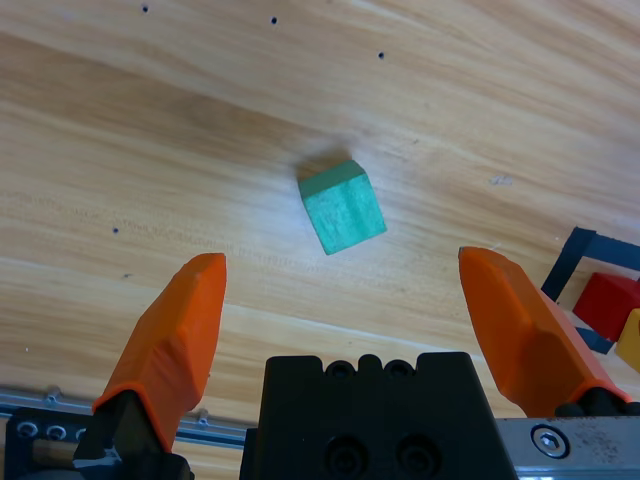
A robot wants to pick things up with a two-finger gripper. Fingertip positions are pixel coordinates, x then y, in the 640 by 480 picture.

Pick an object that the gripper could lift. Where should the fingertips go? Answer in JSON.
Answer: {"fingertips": [[294, 219], [382, 181]]}

